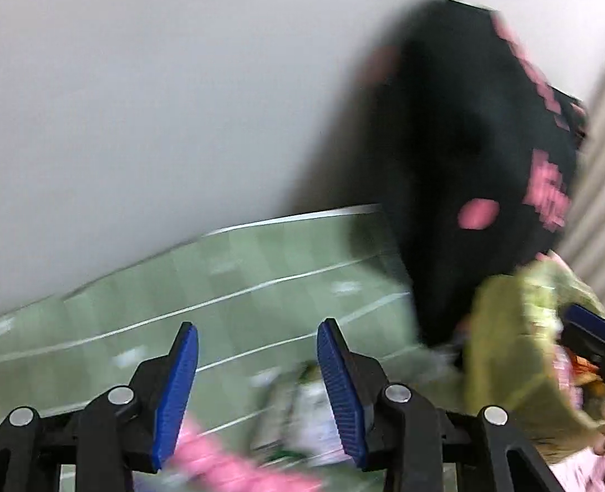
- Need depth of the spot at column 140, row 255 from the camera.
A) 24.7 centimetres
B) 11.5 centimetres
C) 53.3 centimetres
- A
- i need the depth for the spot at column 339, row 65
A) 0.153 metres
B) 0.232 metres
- B
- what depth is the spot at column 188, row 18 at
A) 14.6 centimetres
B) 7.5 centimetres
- A
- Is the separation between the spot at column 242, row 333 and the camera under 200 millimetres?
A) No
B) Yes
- A
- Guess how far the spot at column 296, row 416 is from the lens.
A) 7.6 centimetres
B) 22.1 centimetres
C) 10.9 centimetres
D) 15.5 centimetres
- B
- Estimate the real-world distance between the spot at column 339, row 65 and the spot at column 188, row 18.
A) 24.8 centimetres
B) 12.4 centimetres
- B
